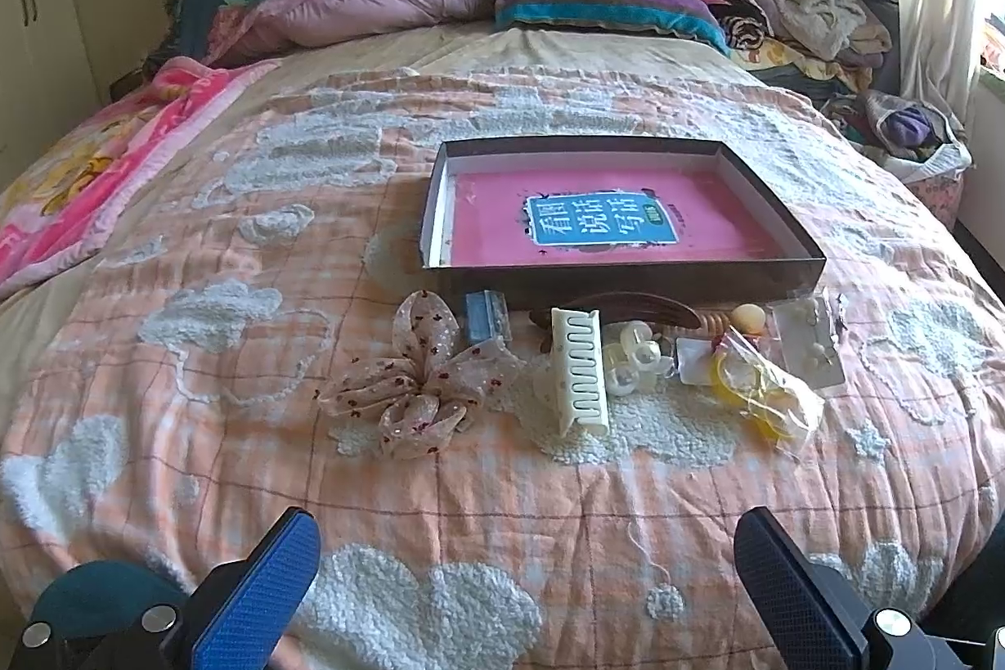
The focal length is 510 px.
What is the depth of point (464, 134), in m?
0.56
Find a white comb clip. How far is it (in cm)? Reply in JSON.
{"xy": [576, 337], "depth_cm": 28.3}
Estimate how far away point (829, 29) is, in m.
1.19
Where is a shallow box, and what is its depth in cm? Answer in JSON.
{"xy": [531, 218], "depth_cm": 41.9}
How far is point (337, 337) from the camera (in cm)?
32.5
